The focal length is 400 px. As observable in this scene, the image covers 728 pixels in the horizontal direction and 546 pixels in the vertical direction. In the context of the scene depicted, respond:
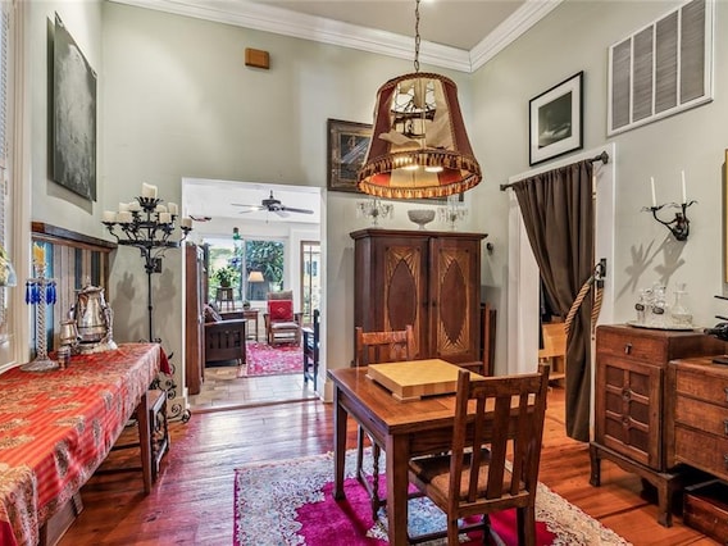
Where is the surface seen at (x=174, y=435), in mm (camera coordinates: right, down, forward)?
(-1551, 1334, 3376)

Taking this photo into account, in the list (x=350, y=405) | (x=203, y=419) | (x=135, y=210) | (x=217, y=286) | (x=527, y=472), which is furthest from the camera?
(x=217, y=286)

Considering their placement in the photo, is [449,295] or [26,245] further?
[449,295]

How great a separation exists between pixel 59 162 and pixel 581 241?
144 inches

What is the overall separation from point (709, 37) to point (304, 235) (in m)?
7.75

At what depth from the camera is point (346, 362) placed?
420 centimetres

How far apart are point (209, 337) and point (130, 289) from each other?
212cm

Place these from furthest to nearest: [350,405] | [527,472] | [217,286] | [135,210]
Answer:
[217,286] > [135,210] > [350,405] > [527,472]

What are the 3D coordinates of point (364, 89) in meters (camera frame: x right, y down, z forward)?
(0.01, -1.93, 4.24)

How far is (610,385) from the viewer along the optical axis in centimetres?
240

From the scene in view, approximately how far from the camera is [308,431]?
3420mm

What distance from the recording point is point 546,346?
4.59m

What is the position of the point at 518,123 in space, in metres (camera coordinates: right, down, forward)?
(1.51, -1.46, 3.90)

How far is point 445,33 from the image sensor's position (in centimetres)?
416

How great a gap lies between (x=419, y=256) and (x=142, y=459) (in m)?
2.67

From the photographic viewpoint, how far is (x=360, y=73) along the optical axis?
4.23 metres

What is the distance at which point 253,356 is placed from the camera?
667cm

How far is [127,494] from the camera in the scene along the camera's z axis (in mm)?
2471

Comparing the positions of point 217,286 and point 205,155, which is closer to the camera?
point 205,155

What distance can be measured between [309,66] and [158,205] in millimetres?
2039

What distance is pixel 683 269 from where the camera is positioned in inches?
96.9

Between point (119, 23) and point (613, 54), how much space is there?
4.04 metres

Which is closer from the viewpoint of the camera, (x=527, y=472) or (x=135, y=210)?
(x=527, y=472)
